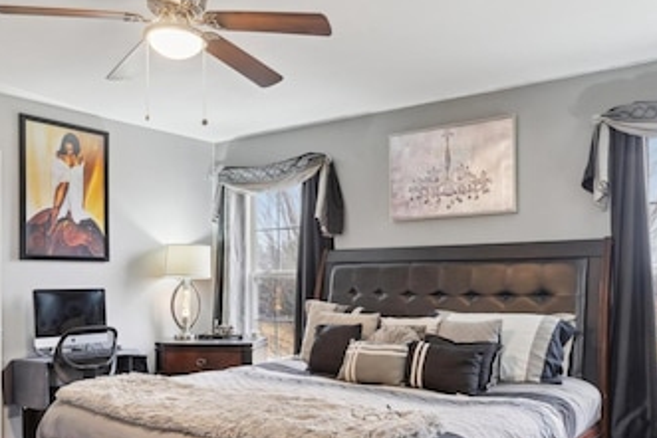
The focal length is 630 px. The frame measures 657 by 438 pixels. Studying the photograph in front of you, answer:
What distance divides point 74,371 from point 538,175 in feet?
10.6

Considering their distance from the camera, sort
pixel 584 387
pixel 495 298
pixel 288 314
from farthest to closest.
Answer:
1. pixel 288 314
2. pixel 495 298
3. pixel 584 387

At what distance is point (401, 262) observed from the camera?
4429 millimetres

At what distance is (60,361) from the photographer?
12.6ft

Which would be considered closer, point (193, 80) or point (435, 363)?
point (435, 363)

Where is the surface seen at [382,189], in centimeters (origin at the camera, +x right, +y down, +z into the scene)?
(40, -21, 474)

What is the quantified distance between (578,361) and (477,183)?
4.39 feet

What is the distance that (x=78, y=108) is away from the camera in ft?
15.4

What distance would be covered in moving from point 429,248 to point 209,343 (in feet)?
5.85

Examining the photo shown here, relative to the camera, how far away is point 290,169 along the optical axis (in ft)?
16.8

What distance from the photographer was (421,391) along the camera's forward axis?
119 inches

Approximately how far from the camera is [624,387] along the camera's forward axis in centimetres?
352

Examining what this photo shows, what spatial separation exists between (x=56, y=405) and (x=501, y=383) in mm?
2205

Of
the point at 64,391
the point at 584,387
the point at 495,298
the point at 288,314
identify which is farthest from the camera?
the point at 288,314

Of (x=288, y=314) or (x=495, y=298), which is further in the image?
(x=288, y=314)

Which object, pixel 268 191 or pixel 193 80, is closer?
pixel 193 80

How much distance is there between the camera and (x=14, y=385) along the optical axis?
413 cm

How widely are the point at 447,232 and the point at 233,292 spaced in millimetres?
2086

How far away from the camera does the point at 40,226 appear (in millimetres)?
4426

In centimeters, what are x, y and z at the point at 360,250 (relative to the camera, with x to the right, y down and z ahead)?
(24, 25, 472)

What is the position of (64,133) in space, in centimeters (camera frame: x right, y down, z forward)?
(-191, -60, 465)

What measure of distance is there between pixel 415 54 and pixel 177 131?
2.53 m

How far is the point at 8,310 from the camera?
4.21m
